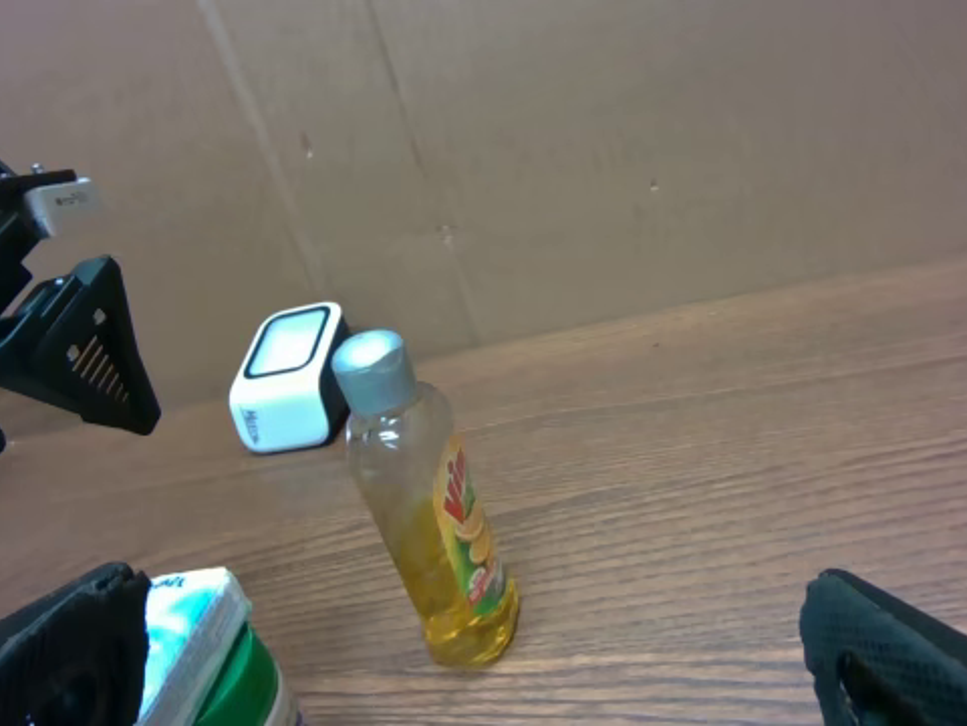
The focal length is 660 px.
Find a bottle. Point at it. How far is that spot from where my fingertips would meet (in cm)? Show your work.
Where the fingertips would meet: at (490, 600), depth ~ 9.5 cm
Bottle: at (405, 454), depth ~ 27.3 cm
Forward = object depth - fingertip depth = 27.3 - 9.5 = 17.8 cm
Right of the fingertips ~ -3.6 cm
Down from the fingertips ~ 0.4 cm
Straight-line distance = sqrt(forward**2 + right**2 + down**2) = sqrt(17.8**2 + (-3.6)**2 + 0.4**2) = 18.2 cm
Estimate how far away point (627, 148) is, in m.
0.557
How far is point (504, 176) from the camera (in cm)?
58.3
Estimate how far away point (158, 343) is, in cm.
72.3
